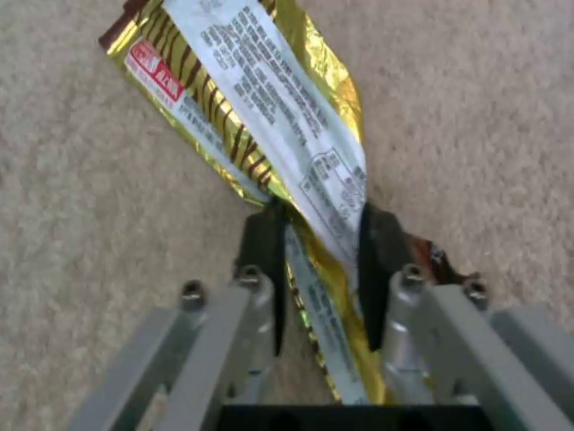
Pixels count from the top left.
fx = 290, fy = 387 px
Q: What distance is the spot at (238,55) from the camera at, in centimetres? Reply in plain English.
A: From the lens, the spot at (238,55) is about 13.4 centimetres away.
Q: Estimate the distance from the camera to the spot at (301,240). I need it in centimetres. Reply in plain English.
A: The distance from the camera to the spot at (301,240) is 13.1 centimetres.
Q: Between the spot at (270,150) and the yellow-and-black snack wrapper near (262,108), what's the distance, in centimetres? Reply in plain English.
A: A string stretched from the spot at (270,150) to the yellow-and-black snack wrapper near (262,108) would measure 1.5 centimetres.
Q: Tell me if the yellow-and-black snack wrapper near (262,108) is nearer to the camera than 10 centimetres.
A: no
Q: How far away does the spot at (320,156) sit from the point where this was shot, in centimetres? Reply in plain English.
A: In this image, the depth of the spot at (320,156) is roughly 12.8 centimetres.
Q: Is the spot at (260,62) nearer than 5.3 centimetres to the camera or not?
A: no
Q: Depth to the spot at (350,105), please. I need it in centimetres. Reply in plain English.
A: From the lens, the spot at (350,105) is about 13.2 centimetres away.
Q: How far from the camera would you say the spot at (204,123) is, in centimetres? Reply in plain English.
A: The distance between the lens and the spot at (204,123) is 13.5 centimetres.
